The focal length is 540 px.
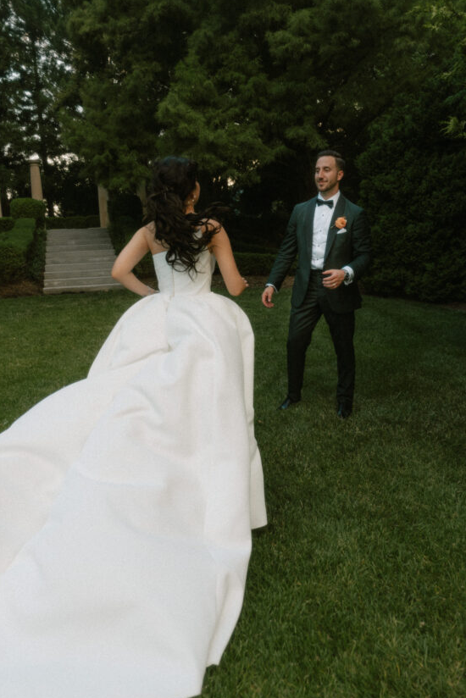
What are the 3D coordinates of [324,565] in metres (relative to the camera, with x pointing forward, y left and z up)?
(3.00, -0.50, -1.17)

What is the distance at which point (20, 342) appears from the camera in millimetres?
8803

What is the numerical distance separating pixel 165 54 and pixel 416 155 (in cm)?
932

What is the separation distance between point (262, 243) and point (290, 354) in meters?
16.9

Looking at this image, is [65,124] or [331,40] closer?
[331,40]

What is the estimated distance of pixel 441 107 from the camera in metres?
11.0

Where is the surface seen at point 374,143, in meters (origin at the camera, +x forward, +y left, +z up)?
(12.00, -3.19, 4.65)

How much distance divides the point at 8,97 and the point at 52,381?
107 ft

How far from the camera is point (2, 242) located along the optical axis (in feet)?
48.1

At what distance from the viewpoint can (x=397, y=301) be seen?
1186cm

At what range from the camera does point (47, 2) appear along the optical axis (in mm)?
31918

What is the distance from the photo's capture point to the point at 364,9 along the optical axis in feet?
38.8

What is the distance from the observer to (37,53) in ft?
110

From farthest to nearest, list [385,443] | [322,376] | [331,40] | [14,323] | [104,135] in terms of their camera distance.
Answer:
1. [104,135]
2. [331,40]
3. [14,323]
4. [322,376]
5. [385,443]

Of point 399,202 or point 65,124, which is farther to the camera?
point 65,124

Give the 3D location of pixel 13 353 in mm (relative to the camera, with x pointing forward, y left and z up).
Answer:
(8121, 3254, -62)

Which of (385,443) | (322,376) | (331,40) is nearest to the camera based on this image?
(385,443)

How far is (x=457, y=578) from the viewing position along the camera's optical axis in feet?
9.39

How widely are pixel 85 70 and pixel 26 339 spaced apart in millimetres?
13316

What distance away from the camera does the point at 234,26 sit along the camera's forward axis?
1438cm

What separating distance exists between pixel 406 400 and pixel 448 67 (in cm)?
875

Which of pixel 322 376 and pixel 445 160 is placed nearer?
pixel 322 376

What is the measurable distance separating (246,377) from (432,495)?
163 centimetres
